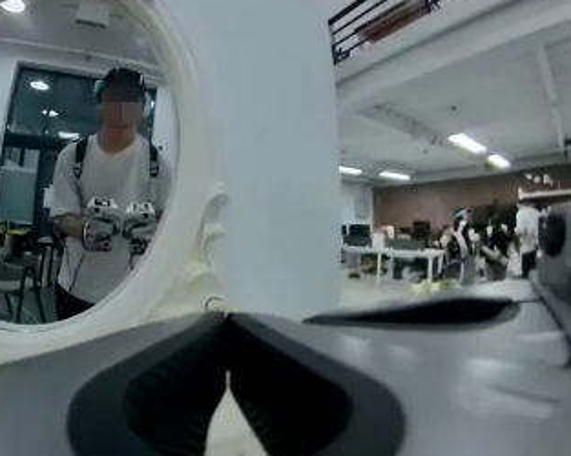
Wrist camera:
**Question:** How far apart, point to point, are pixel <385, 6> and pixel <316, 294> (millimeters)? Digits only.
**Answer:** 3358

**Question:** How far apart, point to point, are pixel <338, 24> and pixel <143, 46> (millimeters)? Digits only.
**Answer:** 3624

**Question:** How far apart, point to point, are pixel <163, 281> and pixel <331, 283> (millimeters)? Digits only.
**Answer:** 422

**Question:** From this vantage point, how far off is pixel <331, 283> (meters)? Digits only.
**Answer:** 0.691

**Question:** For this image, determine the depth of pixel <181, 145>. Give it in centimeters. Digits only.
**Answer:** 41.8

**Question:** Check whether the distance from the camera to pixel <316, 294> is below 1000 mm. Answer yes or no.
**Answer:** yes

